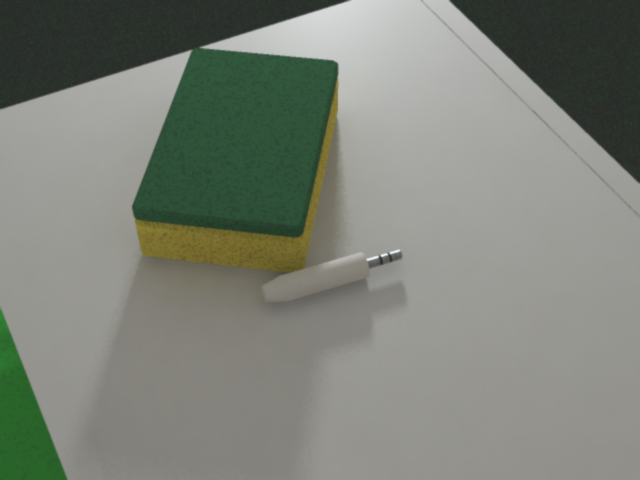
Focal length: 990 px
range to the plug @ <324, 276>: 342 millimetres.
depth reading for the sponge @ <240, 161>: 354 millimetres.
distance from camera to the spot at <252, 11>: 2674 millimetres.
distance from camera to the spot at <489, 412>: 315 millimetres.
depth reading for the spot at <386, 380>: 323 millimetres.
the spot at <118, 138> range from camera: 401 millimetres.
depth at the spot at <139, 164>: 391 millimetres.
